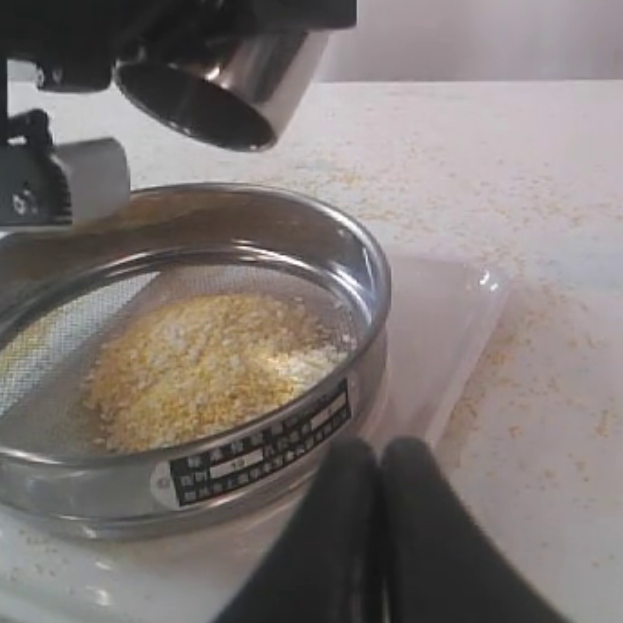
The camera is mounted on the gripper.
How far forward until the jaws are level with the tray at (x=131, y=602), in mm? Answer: 159 millimetres
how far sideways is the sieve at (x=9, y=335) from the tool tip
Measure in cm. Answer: Left 16.8 centimetres
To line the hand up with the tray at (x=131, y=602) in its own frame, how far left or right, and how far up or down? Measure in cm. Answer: Left 8.1 centimetres, down 14.8 centimetres
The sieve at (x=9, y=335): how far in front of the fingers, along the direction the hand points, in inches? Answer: 11.8 inches
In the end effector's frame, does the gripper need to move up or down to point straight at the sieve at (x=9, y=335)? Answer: Down
